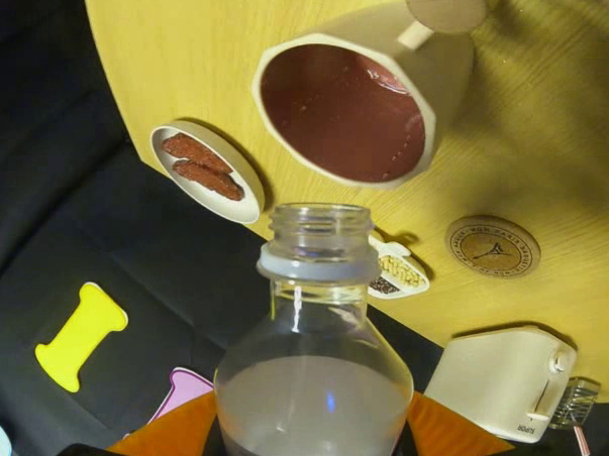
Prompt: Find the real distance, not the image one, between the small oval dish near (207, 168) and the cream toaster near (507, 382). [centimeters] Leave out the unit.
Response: 48.6

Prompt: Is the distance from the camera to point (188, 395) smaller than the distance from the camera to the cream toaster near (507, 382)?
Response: nope

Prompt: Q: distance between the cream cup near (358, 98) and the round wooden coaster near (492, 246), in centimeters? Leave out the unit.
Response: 20.7

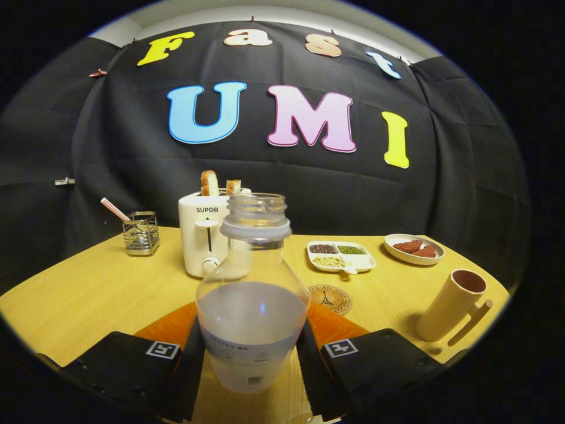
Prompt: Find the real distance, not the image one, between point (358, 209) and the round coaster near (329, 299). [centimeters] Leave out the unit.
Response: 53.7

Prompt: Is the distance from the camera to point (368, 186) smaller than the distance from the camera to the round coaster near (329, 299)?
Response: nope

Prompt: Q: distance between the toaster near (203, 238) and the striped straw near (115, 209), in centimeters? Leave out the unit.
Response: 22.9

